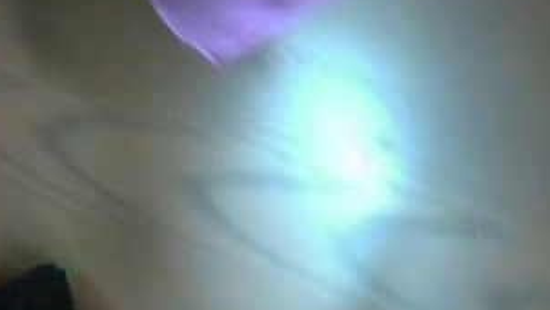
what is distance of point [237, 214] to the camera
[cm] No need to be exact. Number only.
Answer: 37
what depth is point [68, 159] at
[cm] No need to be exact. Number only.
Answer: 41
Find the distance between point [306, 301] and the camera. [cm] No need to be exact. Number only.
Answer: 38
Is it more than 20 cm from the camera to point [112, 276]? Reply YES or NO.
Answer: YES.
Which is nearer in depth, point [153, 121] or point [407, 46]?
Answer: point [407, 46]
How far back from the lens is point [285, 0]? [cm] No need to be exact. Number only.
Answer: 30
